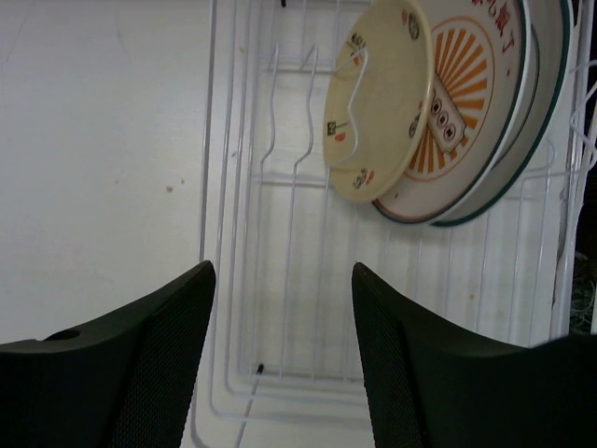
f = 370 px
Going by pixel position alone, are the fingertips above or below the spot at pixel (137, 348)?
Above.
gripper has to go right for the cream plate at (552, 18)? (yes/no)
Yes
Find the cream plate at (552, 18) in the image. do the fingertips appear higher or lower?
Lower.
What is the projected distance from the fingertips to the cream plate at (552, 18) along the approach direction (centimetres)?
Approx. 11.7 centimetres.
